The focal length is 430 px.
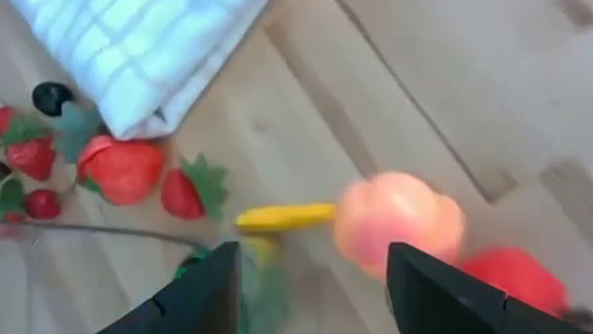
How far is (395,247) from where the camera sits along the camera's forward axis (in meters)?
0.103

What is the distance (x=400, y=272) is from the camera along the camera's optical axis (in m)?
0.098

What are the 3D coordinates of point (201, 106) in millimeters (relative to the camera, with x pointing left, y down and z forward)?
(61, -39, 277)

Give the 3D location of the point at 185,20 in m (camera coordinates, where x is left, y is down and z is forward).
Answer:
(0.063, -0.083, 0.245)

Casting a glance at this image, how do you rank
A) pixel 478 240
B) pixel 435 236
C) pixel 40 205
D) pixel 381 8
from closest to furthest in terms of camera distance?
pixel 435 236, pixel 478 240, pixel 381 8, pixel 40 205

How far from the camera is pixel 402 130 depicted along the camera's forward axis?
23.2cm

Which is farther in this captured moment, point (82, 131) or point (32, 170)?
point (32, 170)

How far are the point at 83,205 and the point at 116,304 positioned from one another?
0.075 m

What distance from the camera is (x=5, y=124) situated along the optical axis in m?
0.314

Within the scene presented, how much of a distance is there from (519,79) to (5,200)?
349 millimetres

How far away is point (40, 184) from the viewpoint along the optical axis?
32.1cm

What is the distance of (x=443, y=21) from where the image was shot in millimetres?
228

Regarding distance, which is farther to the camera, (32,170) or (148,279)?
(32,170)

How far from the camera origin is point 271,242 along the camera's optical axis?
0.831 ft

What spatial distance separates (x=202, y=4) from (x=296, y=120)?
0.083 metres

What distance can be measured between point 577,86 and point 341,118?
4.48 inches

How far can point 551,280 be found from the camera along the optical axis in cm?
17.6

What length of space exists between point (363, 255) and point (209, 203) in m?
0.099

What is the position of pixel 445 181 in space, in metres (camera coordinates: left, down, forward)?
(-0.076, 0.008, 0.222)

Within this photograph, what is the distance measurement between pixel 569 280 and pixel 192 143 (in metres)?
0.220

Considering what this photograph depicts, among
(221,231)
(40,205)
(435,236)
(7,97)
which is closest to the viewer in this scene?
(435,236)

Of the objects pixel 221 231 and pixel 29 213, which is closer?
pixel 221 231

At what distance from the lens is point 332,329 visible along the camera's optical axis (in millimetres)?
237
